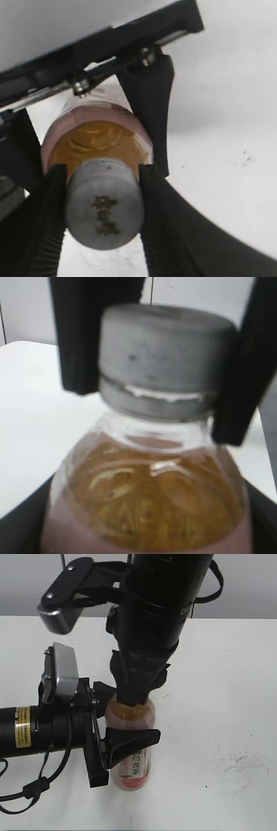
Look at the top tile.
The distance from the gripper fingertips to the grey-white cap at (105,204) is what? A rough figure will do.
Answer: Around 2 centimeters
